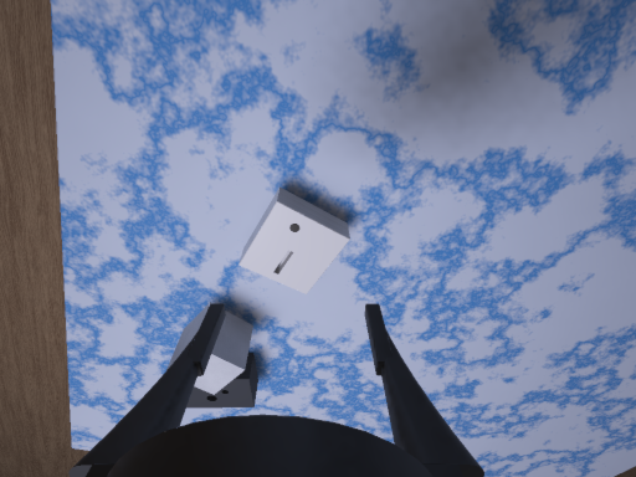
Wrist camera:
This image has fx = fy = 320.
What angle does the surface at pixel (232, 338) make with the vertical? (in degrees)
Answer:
0 deg
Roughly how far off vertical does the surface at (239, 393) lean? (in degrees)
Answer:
90 deg
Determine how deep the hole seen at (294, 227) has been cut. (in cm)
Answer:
1.2 cm
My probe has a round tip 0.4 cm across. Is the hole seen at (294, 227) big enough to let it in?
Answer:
yes
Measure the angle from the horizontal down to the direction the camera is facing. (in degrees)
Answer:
57 deg
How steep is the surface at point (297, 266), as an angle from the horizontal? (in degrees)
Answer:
0 deg
